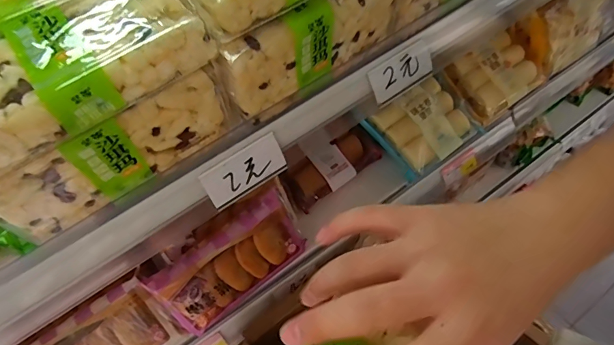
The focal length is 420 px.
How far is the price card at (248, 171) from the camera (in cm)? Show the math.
Endpoints: (206, 194), (280, 148)
True size ≈ 7.1 cm
Size in pixels = √((280 - 206)² + (194 - 148)²) = 87 px
Depth = focal length · true size / size in pixels = 420 · 7.1 / 87 = 34.3 cm
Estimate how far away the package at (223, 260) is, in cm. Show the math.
Endpoints: (162, 306), (285, 206)
True size ≈ 20.9 cm
Size in pixels = √((285 - 162)² + (306 - 206)²) = 159 px
Depth = focal length · true size / size in pixels = 420 · 20.9 / 159 = 55.2 cm
